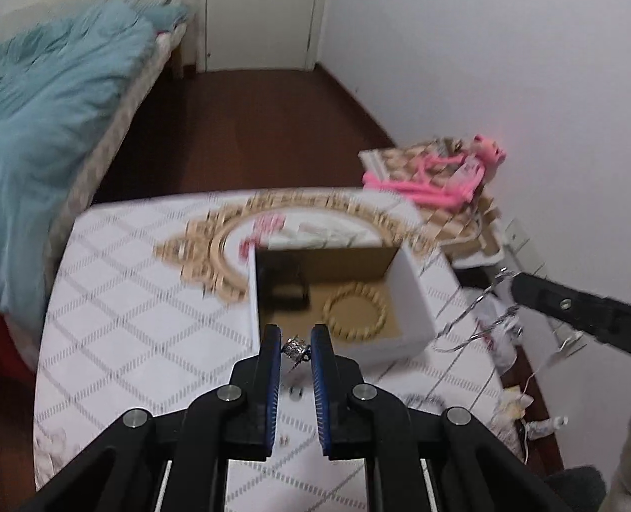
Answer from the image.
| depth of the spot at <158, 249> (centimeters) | 37.1 |
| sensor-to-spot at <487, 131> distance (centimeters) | 83.6 |
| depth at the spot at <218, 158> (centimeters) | 123.6 |
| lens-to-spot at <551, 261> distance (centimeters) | 67.6 |
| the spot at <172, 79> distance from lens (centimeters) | 179.8 |
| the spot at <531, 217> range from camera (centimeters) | 73.3 |
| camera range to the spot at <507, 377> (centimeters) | 77.9 |
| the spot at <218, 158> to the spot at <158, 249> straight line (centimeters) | 98.0 |
